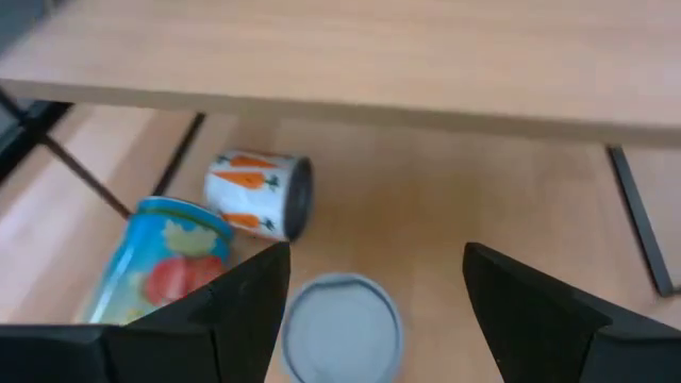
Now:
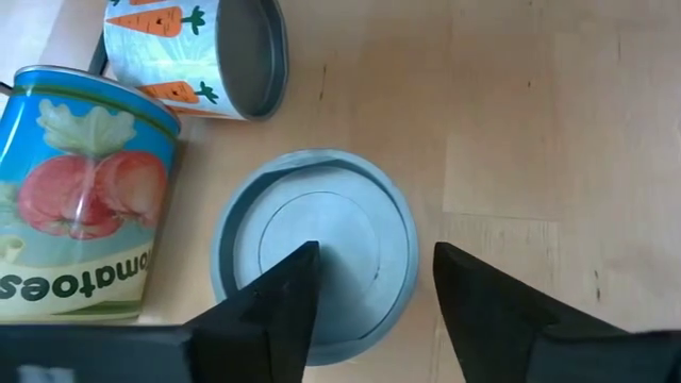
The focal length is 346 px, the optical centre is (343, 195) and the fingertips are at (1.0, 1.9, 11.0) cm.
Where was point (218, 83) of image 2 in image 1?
[278, 220]
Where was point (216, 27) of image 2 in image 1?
[286, 190]
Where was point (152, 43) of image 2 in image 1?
[240, 191]
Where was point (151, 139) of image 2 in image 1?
[221, 247]
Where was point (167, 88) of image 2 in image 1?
[240, 217]
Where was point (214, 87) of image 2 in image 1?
[274, 222]
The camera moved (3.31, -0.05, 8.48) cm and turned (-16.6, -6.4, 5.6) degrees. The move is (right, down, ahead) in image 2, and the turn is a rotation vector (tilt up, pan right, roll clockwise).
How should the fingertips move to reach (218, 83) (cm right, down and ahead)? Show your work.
Match in image 1: (278, 220)
Lens distortion: small
Corrected for the turn = (278, 220) rotated by (16.6, 6.4, -5.6) degrees = (315, 123)
Disparity in x = 315 - 218 = 97 px
Pixels from centre = 315 - 343 = -28 px
Depth = (focal length * move right - pixels from centre * move ahead) / disparity = (346 * 3.31 - (-28) * 8.48) / 97 = (1145.26 - (-237.44)) / 97 = 1382.7 / 97 = 14.3 cm
Right of the camera = (x - centre x) * depth / focal length = (218 - 343) * 14.3 / 346 = -5.2 cm
Down from the camera = (y - centre y) * depth / focal length = (83 - 195) * 14.3 / 346 = -4.6 cm
From the fingertips = (right, down, depth) - fingertips = (-5.2, -4.6, 14.3) - (1.0, 1.9, 11.0) = (-6.2, -6.5, 3.3) cm
Would closing now pinch that exact spot? no
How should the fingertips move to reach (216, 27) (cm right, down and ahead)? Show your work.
Match in image 1: (286, 190)
Lens distortion: small
Corrected for the turn = (286, 190) rotated by (16.6, 6.4, -5.6) degrees = (318, 91)
Disparity in x = 318 - 216 = 102 px
Pixels from centre = 318 - 343 = -25 px
Depth = (focal length * move right - pixels from centre * move ahead) / disparity = (346 * 3.31 - (-25) * 8.48) / 102 = (1145.26 - (-212)) / 102 = 1357.26 / 102 = 13.3 cm
Right of the camera = (x - centre x) * depth / focal length = (216 - 343) * 13.3 / 346 = -4.9 cm
Down from the camera = (y - centre y) * depth / focal length = (27 - 195) * 13.3 / 346 = -6.5 cm
From the fingertips = (right, down, depth) - fingertips = (-4.9, -6.5, 13.3) - (1.0, 1.9, 11.0) = (-5.9, -8.4, 2.3) cm
Would closing now pinch that exact spot? no
